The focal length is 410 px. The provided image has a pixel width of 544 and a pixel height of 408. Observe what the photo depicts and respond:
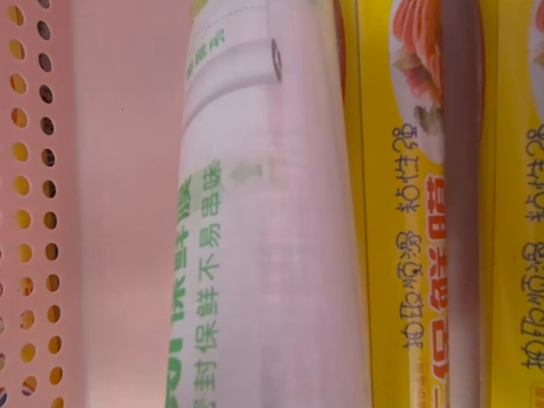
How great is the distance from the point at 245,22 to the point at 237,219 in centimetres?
5.8

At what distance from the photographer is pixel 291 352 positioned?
0.272 ft

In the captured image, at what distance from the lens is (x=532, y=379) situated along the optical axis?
0.124 m

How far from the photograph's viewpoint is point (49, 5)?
218 mm

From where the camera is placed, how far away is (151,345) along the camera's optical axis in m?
0.207

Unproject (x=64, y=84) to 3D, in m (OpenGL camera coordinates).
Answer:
(-0.111, 0.058, -0.223)

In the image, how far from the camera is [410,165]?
14.0cm

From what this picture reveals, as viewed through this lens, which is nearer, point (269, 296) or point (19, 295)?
point (269, 296)

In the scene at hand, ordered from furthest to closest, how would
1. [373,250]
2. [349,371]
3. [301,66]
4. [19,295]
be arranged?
[19,295] → [373,250] → [301,66] → [349,371]

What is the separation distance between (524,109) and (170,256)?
16.0 centimetres

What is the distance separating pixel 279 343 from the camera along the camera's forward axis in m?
0.083

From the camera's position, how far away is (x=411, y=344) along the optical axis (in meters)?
0.134

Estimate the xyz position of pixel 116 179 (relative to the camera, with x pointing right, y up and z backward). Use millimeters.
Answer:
(-84, 11, -221)

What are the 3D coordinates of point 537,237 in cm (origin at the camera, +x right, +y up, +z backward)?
(8.2, -1.0, -12.7)

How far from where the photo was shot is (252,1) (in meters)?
0.126

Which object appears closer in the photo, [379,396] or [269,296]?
[269,296]

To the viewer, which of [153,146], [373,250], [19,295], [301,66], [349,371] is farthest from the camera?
[153,146]

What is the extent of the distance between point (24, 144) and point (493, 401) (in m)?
0.222

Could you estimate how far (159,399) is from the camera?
0.666ft

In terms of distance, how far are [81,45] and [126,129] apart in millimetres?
52

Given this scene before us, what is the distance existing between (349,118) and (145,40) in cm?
13.0

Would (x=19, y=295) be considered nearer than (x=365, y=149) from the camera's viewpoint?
No

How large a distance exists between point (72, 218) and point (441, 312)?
0.614ft
